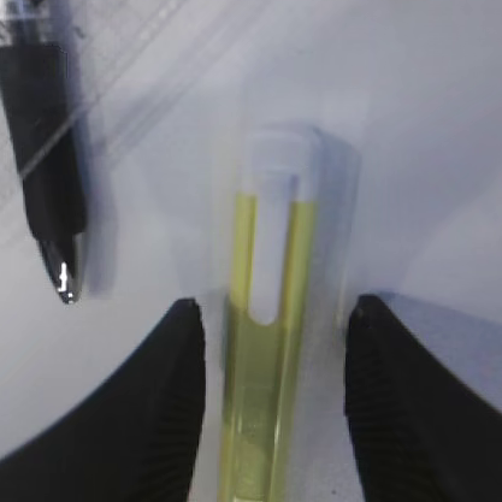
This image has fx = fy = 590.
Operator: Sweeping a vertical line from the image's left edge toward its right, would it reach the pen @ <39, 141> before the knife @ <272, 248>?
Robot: yes
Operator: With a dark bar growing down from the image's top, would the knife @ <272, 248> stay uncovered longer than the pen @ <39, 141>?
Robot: yes
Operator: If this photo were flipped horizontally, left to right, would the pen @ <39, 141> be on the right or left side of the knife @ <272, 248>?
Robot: right
